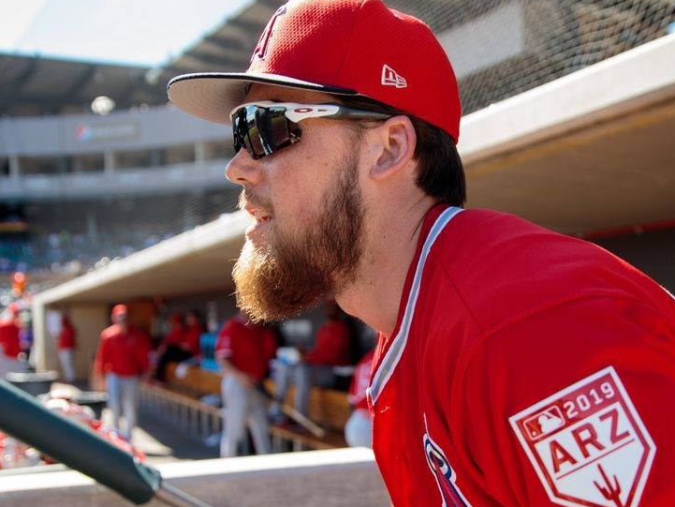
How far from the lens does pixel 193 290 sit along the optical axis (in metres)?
16.8

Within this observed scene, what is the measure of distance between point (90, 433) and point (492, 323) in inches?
73.0

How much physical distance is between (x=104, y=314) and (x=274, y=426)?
50.9 feet

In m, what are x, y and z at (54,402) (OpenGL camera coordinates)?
(-1.69, -0.90, -4.76)

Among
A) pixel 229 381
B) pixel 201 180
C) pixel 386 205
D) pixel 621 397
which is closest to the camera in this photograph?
pixel 621 397

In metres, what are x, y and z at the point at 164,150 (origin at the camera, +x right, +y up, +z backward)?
(-9.64, 5.73, -44.74)

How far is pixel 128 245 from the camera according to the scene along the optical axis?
112 feet

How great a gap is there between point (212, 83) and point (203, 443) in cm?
1103

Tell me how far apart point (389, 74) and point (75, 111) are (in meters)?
49.4

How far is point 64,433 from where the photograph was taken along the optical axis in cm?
233

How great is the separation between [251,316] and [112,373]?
10972 millimetres

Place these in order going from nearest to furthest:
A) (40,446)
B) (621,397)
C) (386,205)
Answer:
(621,397) < (386,205) < (40,446)

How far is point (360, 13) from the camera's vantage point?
4.34 feet

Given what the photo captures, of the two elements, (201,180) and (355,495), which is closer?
(355,495)

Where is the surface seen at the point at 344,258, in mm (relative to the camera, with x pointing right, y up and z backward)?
(14, -9, -1356)

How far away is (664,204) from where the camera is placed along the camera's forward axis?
5006mm

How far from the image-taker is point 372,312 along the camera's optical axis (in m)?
1.40

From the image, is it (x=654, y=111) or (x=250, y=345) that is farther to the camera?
(x=250, y=345)

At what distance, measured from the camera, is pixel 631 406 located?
0.77 meters

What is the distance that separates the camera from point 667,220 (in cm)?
568

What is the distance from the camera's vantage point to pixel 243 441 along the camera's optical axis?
961 centimetres

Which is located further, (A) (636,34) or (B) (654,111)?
(A) (636,34)

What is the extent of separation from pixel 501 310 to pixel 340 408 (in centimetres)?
832
